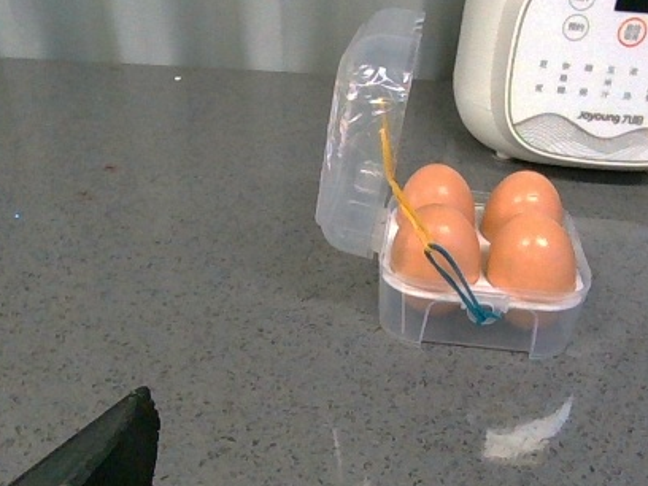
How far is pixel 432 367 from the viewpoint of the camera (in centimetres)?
29.2

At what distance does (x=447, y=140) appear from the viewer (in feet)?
1.818

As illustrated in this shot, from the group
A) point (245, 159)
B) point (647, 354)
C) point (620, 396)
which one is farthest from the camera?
point (245, 159)

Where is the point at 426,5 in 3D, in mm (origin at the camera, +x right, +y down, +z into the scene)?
(111, -255, 690)

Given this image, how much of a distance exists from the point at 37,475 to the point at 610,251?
384 mm

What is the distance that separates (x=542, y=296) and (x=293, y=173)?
24.9 centimetres

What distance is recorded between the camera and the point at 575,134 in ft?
1.481

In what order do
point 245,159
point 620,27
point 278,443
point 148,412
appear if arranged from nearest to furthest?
point 148,412 < point 278,443 < point 620,27 < point 245,159

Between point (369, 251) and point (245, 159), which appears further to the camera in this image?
point (245, 159)

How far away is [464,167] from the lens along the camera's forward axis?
1.640 ft

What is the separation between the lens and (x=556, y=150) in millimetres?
460

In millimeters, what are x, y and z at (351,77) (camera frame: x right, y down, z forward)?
(11, -64, 249)

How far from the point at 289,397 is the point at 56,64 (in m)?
0.620

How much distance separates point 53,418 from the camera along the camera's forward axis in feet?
0.864

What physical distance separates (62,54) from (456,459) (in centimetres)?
69.0

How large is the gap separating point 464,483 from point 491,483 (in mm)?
10

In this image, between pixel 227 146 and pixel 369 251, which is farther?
pixel 227 146

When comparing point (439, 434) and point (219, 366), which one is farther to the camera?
point (219, 366)

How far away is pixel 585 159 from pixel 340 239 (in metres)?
0.259

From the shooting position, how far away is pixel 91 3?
72.4cm

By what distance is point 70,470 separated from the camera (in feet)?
0.256

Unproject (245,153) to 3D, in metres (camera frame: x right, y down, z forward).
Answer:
(-0.063, -0.072, 0.521)

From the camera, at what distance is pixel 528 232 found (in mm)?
292
